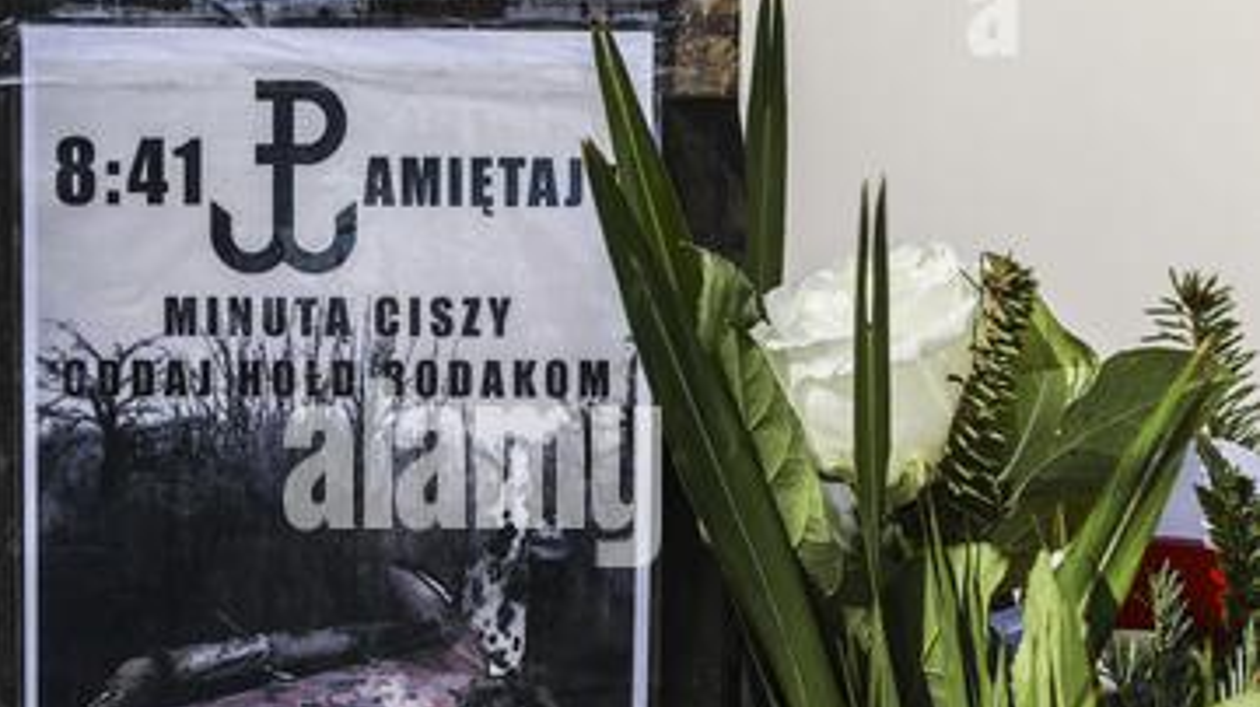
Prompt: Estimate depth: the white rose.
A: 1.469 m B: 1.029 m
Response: B

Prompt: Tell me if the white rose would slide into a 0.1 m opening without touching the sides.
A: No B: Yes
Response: B

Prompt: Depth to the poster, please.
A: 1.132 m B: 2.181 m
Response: A

